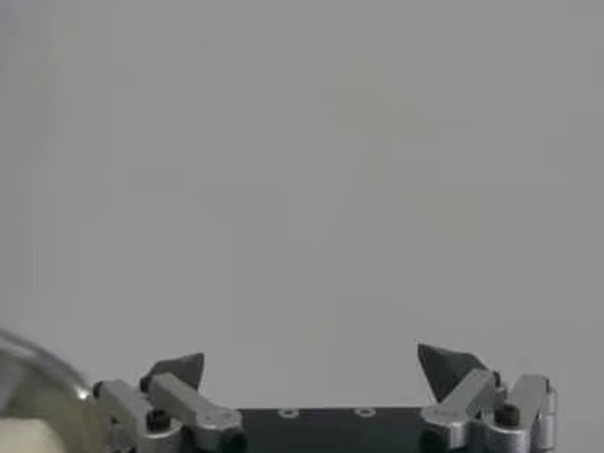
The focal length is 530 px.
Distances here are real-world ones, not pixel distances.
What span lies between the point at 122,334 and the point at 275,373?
0.214m

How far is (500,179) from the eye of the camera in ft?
1.558

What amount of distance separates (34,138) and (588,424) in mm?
778

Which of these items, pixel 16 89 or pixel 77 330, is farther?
pixel 16 89

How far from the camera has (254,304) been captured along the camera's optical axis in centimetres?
56.3

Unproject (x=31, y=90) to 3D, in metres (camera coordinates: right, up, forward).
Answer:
(-0.418, 0.209, 0.807)

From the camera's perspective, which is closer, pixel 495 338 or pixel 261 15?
pixel 495 338

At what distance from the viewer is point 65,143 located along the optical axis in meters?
0.749

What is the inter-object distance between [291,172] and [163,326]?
23.4 cm

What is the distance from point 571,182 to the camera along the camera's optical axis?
44.9 centimetres

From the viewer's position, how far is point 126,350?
2.060 feet

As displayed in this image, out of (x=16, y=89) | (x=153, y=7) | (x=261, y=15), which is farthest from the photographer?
(x=16, y=89)

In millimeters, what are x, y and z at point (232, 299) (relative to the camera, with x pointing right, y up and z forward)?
(-77, -80, 578)

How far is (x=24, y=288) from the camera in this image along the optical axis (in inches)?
28.56

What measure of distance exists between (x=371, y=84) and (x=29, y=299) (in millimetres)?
538

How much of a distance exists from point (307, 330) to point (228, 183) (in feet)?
0.633

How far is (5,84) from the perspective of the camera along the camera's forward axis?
840mm

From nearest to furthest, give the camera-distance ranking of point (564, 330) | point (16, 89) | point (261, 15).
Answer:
point (564, 330) < point (261, 15) < point (16, 89)

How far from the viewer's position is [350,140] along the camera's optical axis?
1.812 feet

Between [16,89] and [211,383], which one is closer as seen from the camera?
[211,383]

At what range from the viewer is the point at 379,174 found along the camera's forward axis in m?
0.530

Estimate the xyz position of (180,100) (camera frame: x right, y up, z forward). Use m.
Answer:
(-0.153, 0.158, 0.666)

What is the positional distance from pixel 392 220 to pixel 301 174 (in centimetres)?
11.6
